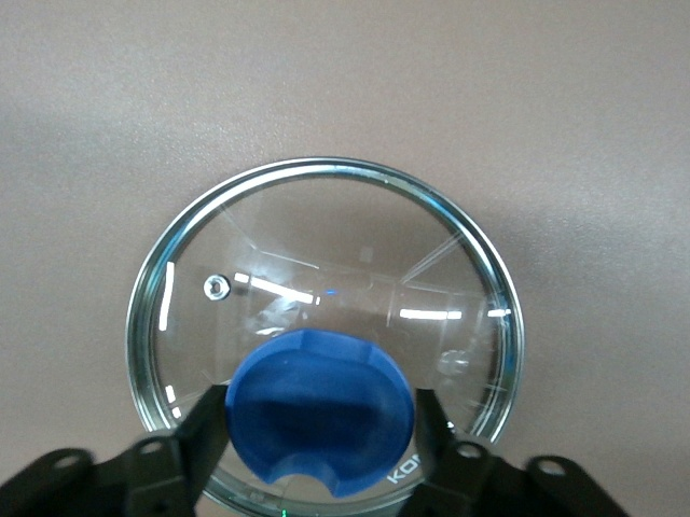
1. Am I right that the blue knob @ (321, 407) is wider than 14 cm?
No
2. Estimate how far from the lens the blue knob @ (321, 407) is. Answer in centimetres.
From where the picture was taken, the blue knob @ (321, 407) is about 13.6 cm away.
